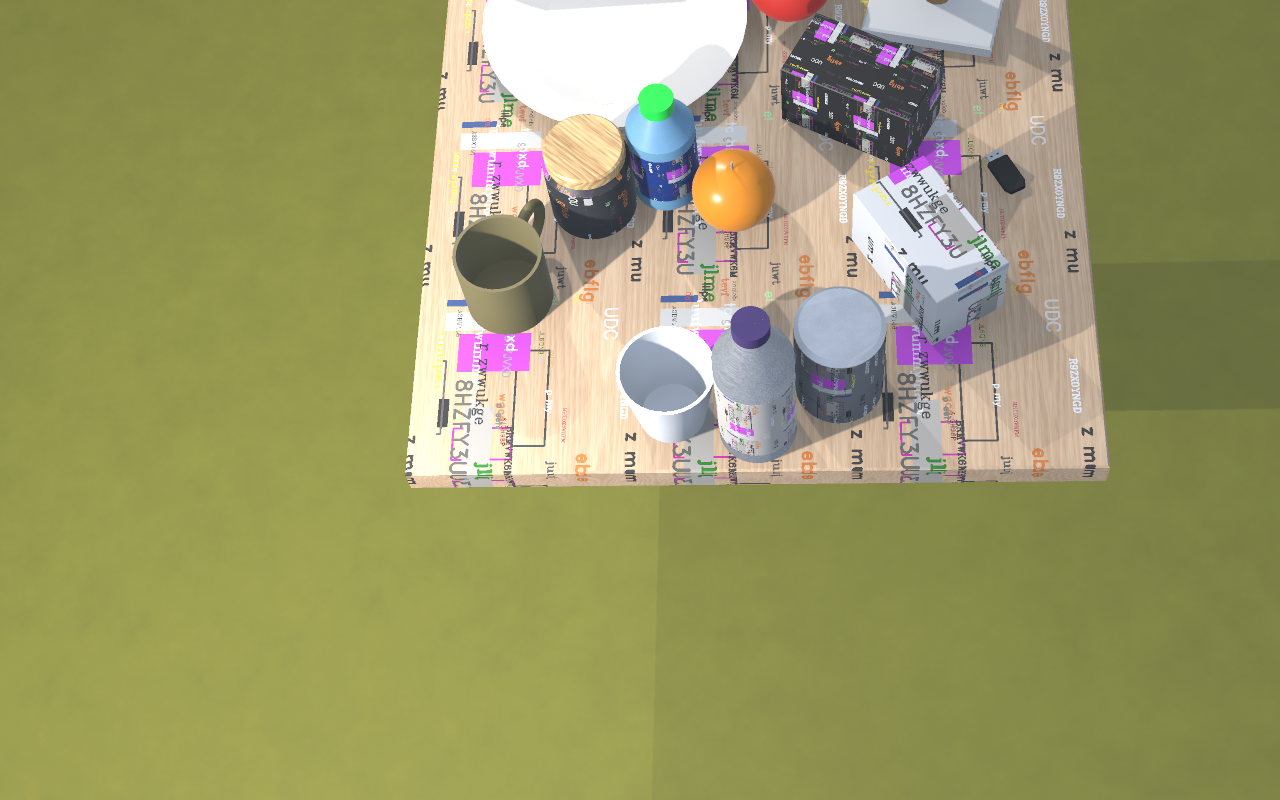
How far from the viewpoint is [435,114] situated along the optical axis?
103.83 inches

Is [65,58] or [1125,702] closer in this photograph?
[1125,702]

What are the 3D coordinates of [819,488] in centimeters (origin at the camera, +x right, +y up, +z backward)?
(22.5, -11.1, -233.2)

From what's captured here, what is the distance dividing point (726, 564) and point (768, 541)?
6.0 cm

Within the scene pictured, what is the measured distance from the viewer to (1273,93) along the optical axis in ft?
8.299

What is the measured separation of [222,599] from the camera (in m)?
2.337

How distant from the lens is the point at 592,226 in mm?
1635

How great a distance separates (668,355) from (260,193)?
3.985 feet

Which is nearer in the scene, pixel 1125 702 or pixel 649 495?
pixel 1125 702

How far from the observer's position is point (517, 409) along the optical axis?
1.593 m

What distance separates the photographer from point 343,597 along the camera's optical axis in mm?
2323

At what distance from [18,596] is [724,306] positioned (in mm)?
1187

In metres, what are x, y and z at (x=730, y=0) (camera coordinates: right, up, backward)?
(0.085, 0.374, -1.743)

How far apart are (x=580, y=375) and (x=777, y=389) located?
0.226 metres

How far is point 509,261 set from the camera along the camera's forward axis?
165.4 centimetres

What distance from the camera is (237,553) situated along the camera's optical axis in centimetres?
236.3

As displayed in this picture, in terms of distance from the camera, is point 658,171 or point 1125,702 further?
point 1125,702
